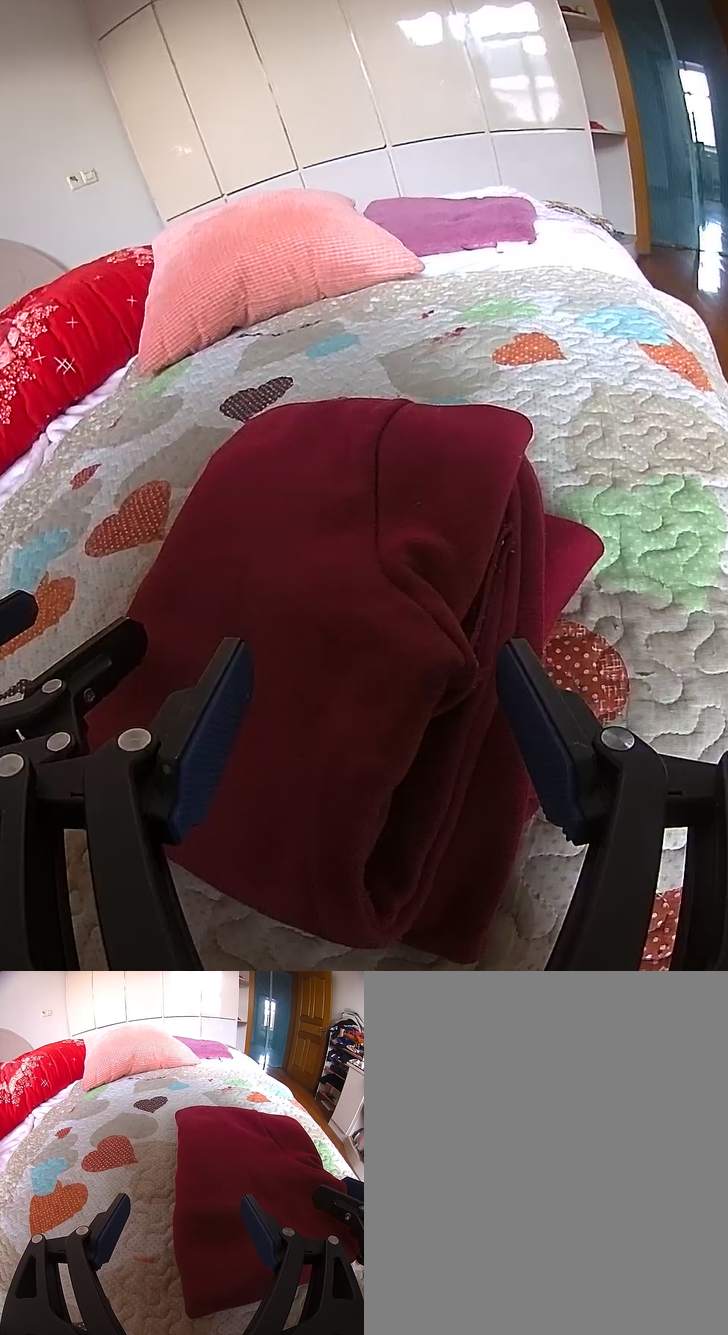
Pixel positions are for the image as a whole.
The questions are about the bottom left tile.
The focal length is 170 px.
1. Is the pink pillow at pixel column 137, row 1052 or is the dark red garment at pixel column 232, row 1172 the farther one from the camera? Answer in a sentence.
Of the pair the pink pillow at pixel column 137, row 1052 and the dark red garment at pixel column 232, row 1172, the one farther out is the pink pillow.
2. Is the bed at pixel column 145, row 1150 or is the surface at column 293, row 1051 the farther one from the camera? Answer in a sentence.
Of the pair the bed at pixel column 145, row 1150 and the surface at column 293, row 1051, the one farther out is the surface at column 293, row 1051.
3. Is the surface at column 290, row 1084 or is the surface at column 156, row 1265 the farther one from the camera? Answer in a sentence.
Of the pair the surface at column 290, row 1084 and the surface at column 156, row 1265, the one farther out is the surface at column 290, row 1084.
